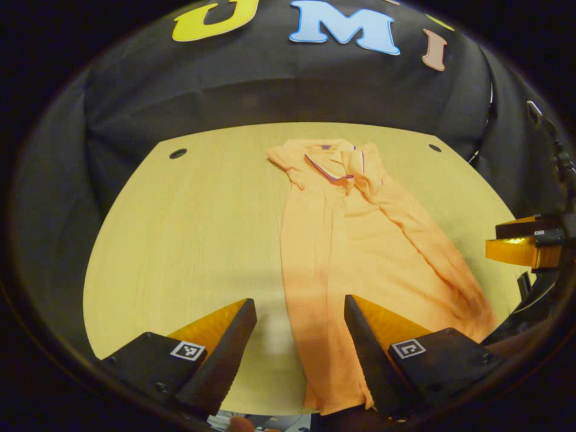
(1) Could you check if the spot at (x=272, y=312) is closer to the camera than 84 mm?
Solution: No
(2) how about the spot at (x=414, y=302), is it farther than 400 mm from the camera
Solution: No
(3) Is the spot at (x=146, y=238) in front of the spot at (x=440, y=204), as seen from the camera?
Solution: Yes
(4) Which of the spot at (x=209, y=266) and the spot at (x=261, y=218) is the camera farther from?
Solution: spot at (x=261, y=218)
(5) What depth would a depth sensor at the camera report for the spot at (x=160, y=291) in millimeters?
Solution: 220
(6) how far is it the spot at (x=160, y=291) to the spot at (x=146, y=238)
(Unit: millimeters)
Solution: 126
